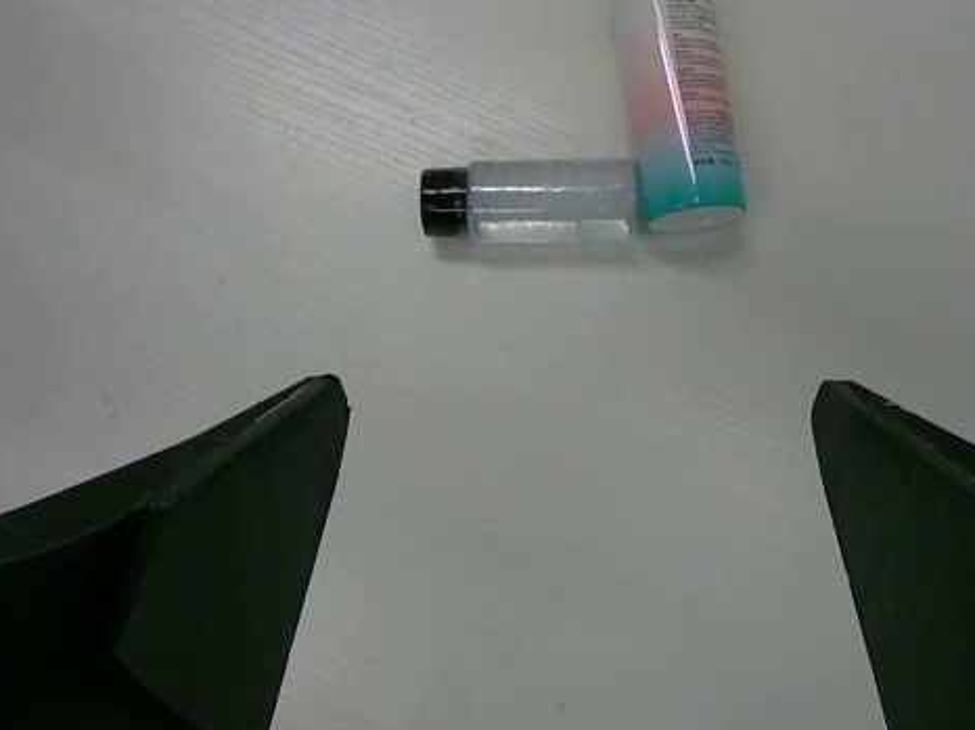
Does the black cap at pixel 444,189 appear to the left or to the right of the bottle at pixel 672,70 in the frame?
Left.

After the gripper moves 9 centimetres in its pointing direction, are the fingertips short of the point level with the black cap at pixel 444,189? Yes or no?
Yes.

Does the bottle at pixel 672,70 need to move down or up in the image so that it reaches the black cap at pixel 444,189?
Down.

